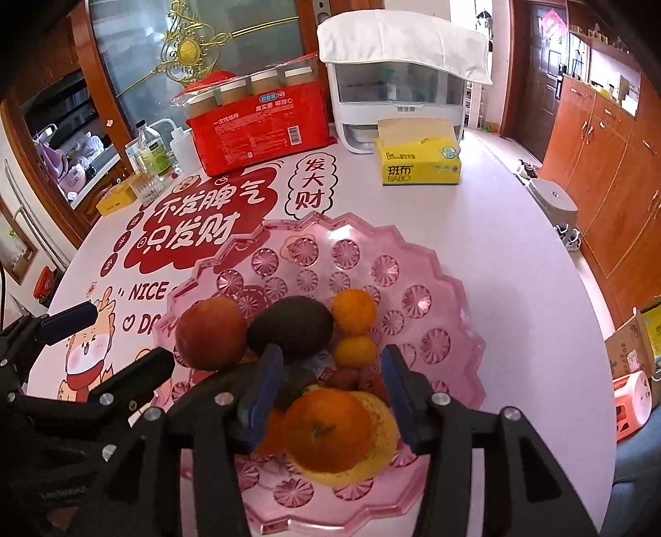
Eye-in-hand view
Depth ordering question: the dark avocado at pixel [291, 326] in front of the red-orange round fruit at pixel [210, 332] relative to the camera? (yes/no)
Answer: no
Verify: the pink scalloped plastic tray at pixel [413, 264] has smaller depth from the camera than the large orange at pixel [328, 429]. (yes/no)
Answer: no
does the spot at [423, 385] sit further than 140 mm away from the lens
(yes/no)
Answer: no
